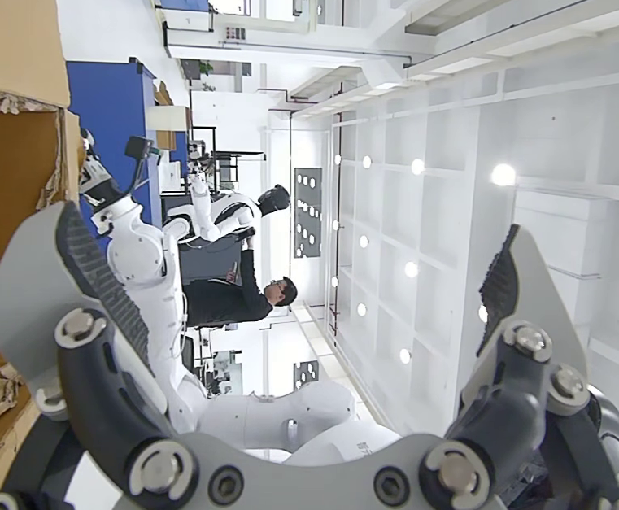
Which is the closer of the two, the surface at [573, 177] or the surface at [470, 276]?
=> surface at [573, 177]
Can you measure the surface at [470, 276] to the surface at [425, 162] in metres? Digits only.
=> 2.65
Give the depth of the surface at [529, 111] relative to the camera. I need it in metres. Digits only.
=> 6.43
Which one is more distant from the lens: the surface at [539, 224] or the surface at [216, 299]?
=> surface at [539, 224]
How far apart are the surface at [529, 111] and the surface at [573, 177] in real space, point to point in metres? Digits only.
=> 1.42
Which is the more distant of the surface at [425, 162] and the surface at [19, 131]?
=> surface at [425, 162]
